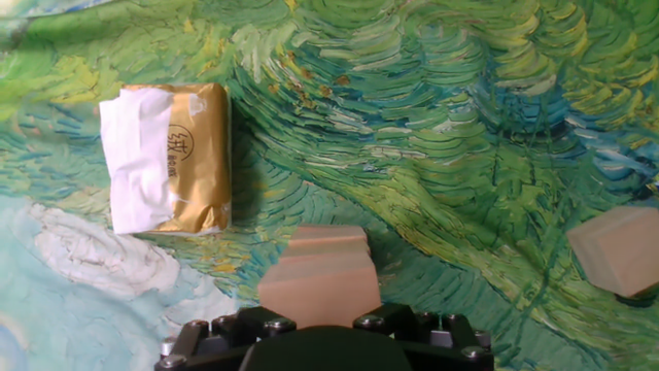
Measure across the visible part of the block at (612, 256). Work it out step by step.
True span ≈ 8.1 cm
Edge pixels: (612, 209), (612, 292)
Span in pixels = 292 - 209 = 83 px
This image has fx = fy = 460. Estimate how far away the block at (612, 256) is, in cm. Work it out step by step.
Distance = focal length * true span / span in pixels = 460 * 8.1 / 83 = 44.9 cm
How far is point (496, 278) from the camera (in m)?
0.466
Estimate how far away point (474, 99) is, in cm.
46.8
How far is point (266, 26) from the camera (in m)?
0.473
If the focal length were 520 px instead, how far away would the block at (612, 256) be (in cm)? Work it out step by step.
Distance = focal length * true span / span in pixels = 520 * 8.1 / 83 = 50.7 cm
